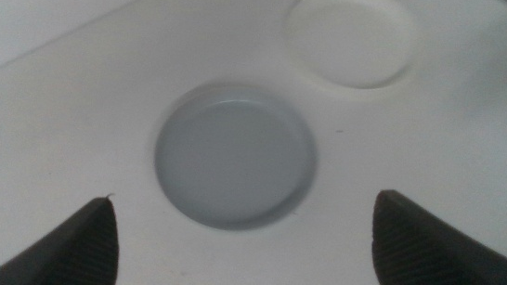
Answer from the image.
the pale grey bowl at (235,155) width, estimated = 19.0 centimeters
the white bowl at (352,36) z-depth = 60.7 centimeters
the pale grey bowl at (235,155) distance from viewpoint = 50.1 centimeters
the white bowl at (352,36) / the pale grey bowl at (235,155) distance = 25.8 centimeters
